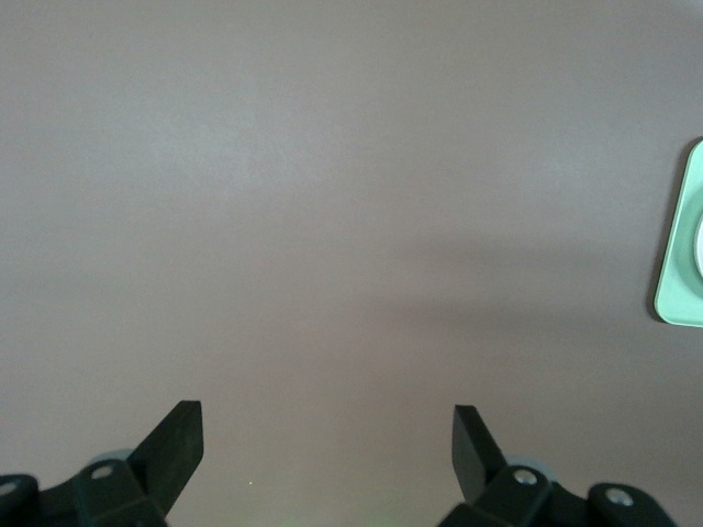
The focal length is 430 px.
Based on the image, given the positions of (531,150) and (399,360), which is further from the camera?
(399,360)

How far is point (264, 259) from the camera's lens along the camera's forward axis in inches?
24.14

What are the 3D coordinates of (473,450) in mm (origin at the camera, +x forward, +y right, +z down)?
(122, 34, 52)

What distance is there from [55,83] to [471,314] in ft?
2.177

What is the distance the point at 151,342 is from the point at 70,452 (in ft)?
0.770

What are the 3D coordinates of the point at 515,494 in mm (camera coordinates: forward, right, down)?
(100, 38, 54)

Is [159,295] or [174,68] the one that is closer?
[174,68]

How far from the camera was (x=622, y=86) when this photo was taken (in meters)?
0.567

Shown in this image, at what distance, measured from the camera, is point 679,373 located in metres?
0.632

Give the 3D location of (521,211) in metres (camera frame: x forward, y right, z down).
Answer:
(0.596, 0.234, -0.080)

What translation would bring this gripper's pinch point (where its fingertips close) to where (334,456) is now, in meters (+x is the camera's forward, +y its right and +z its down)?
(0.499, -0.022, 0.232)

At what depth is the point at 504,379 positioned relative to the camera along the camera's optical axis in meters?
0.637

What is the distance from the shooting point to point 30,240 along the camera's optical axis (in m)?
0.614

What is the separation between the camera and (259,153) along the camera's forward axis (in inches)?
23.17

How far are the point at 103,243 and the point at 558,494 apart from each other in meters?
0.663

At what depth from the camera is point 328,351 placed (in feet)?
2.082

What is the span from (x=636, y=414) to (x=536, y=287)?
0.259 m

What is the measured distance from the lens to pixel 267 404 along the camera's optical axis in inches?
25.63

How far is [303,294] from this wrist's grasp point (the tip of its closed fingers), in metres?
0.461

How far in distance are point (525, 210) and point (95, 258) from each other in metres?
0.623

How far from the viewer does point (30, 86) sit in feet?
1.895

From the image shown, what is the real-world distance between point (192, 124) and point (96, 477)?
0.563m

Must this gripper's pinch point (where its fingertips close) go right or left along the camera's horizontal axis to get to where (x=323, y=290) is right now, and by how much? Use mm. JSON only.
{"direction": "left", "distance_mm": 35}

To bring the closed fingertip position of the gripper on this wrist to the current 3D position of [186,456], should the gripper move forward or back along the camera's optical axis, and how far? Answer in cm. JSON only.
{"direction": "back", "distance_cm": 2.6}

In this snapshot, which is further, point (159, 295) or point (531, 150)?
point (159, 295)
